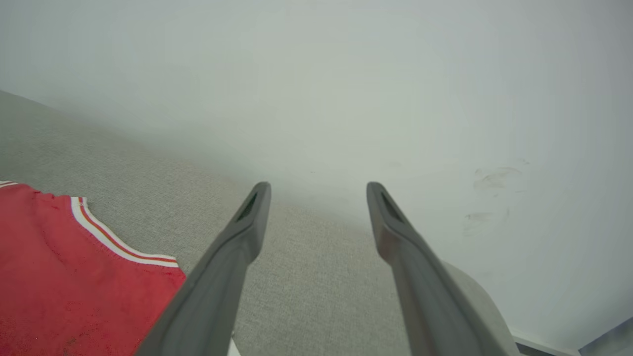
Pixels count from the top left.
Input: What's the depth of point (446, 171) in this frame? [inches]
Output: roughly 19.2 inches
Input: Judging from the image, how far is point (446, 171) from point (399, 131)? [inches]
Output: roughly 5.1 inches
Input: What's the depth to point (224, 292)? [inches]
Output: roughly 2.6 inches
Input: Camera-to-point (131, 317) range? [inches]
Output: roughly 7.5 inches
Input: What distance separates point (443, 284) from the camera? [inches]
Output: roughly 2.4 inches
